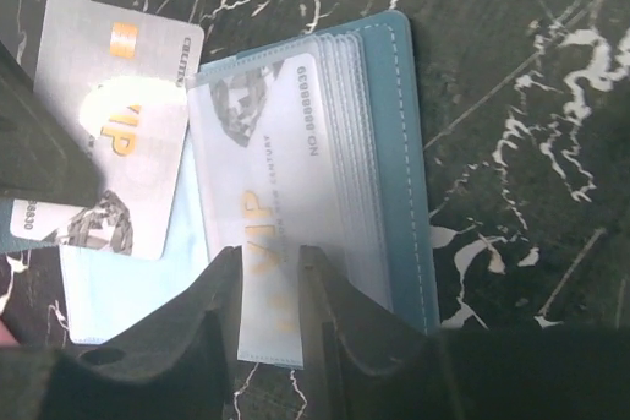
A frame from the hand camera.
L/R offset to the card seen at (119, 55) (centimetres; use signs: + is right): -4.5
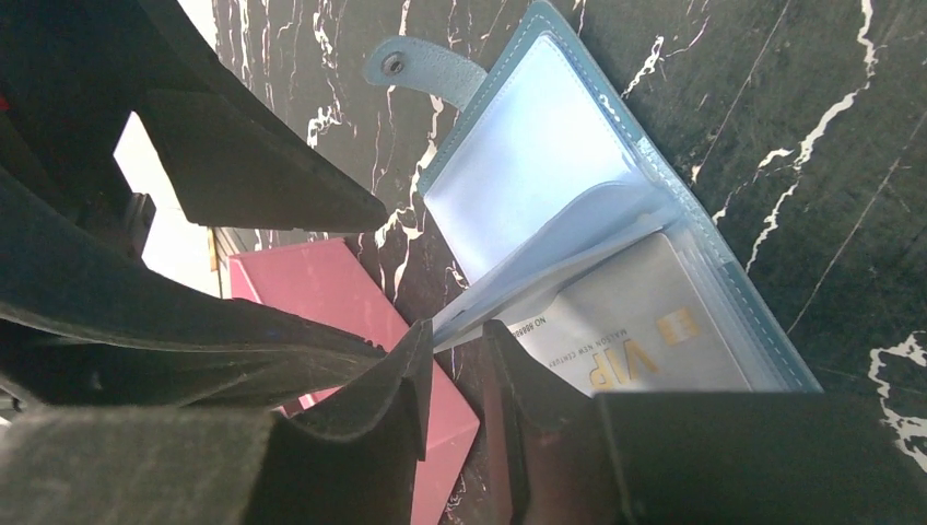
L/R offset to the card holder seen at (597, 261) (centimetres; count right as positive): +5.0
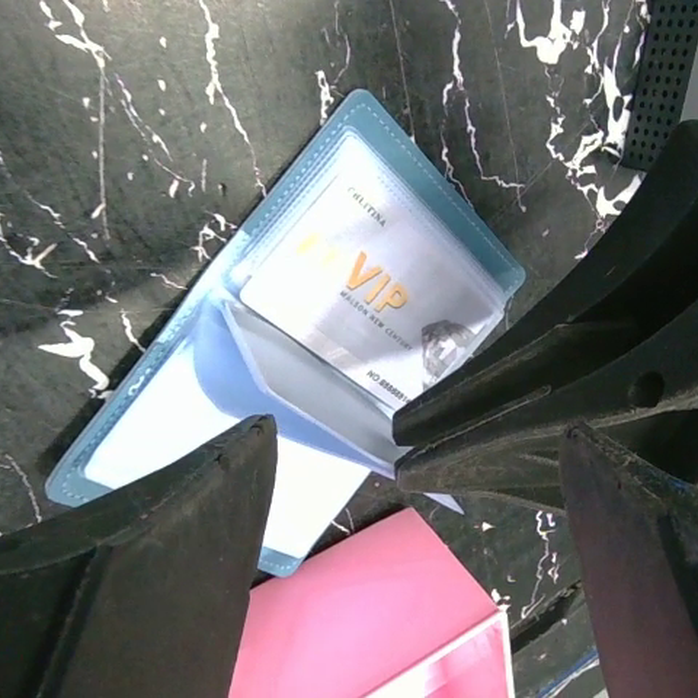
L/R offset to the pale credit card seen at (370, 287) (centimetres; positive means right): -1.6
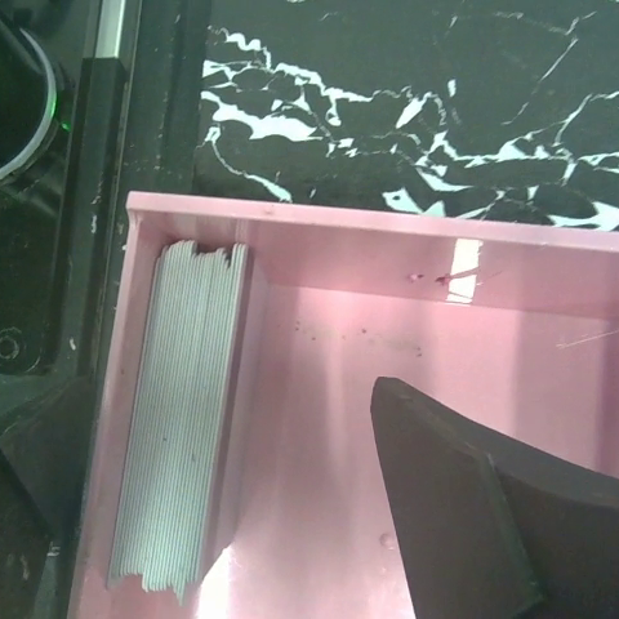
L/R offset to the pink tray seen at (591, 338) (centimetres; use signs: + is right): +12.0
